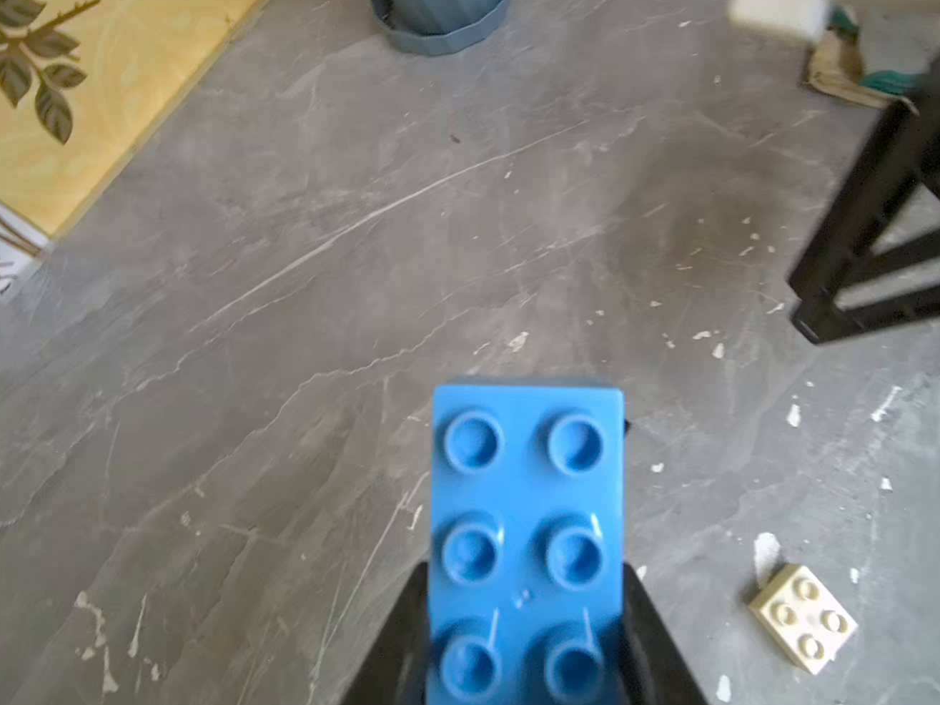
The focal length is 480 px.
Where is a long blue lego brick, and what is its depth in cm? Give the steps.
Location: (526, 518)
Opposite edges: (429, 571), (622, 573)
Size in pixels = sqrt((622 - 429)**2 + (573 - 571)**2) = 193 px
True size ~ 3.1 cm
Distance from the camera = focal length * true size / size in pixels = 480 * 3.1 / 193 = 7.7 cm
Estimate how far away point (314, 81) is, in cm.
45.0
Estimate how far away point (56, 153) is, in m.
0.420
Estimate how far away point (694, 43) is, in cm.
41.0
